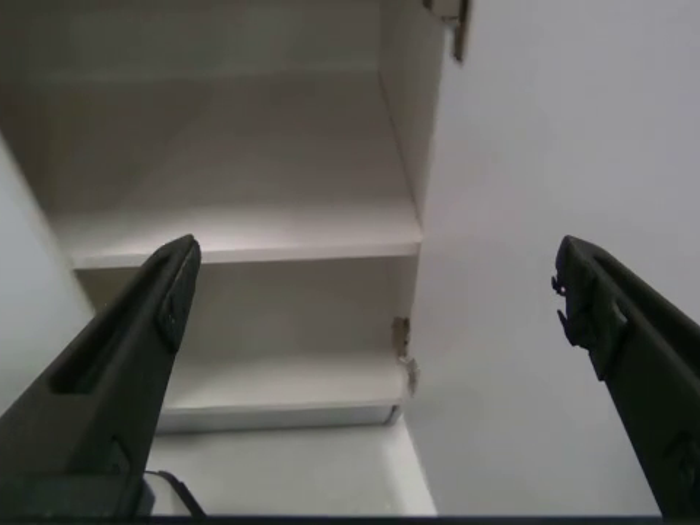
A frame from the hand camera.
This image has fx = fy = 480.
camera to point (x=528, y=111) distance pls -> 10.0 inches
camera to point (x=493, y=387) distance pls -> 13.8 inches
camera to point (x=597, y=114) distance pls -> 7.9 inches
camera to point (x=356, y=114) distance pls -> 23.8 inches
